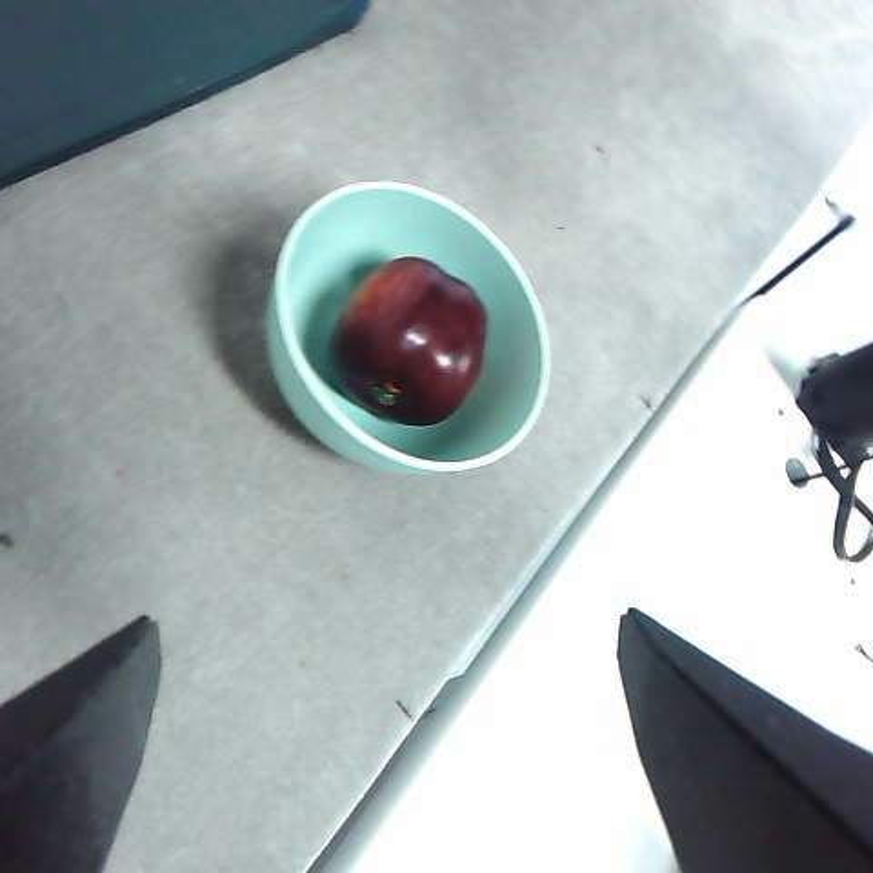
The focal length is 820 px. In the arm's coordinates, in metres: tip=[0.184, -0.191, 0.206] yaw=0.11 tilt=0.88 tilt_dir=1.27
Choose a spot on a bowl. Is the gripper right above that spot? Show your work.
Bowl: at (510, 390)
Going straight down, the gripper lands at: (159, 736)
Offset right in the image: about 0.122 m
Offset up in the image: about 0.137 m
Image right, in the arm's axes = (cos(yaw), sin(yaw)) = (cos(0.11), sin(0.11)) = (0.994, 0.110)
Image up, in the arm's axes = (-sin(yaw), cos(yaw)) = (-0.110, 0.994)
Move = offset right * image right + offset up * image up = 0.122 * (0.994, 0.110) + 0.137 * (-0.110, 0.994) = (0.106, 0.150) m
Goal = tip + move = (0.184, -0.191) + (0.106, 0.150) = (0.290, -0.041) m
Distance to move = sqrt(0.106^2 + 0.150^2) = 0.184 m
Lined up (within 0.02 m)? 0.184 >= 0.02, so no
